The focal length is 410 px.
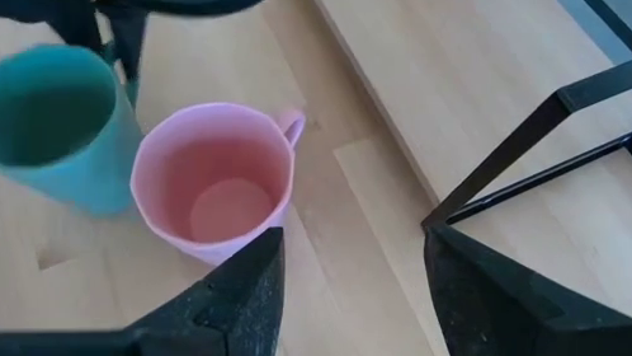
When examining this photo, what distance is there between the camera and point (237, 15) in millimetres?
400

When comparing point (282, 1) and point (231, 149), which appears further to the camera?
point (282, 1)

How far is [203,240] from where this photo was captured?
11.98 inches

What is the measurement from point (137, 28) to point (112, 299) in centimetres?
18.2

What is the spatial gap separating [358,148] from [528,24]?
0.590ft

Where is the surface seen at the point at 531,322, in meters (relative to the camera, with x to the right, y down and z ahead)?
(0.033, 0.022, 0.062)

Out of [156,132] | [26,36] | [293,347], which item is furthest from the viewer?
[26,36]

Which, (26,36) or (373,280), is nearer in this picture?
(373,280)

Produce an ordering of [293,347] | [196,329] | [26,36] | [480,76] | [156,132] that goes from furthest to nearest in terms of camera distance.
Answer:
[26,36], [480,76], [293,347], [156,132], [196,329]

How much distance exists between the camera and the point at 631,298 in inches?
11.96

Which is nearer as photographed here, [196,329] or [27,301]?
[196,329]

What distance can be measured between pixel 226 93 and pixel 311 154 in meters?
0.094

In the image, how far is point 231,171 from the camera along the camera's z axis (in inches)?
12.33

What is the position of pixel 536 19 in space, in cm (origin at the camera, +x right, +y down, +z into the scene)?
(18.8, -13.5, 35.5)

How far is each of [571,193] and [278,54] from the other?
278 millimetres

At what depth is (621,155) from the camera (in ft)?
1.160

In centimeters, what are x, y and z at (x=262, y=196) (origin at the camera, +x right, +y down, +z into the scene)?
(-4.2, 1.4, 32.2)

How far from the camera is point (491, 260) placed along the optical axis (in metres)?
0.085

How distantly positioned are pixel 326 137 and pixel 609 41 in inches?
60.07

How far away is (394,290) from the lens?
0.980ft

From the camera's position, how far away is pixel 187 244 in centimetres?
21.6

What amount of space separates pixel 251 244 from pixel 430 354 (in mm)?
235

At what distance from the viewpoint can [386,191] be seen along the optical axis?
0.331 meters
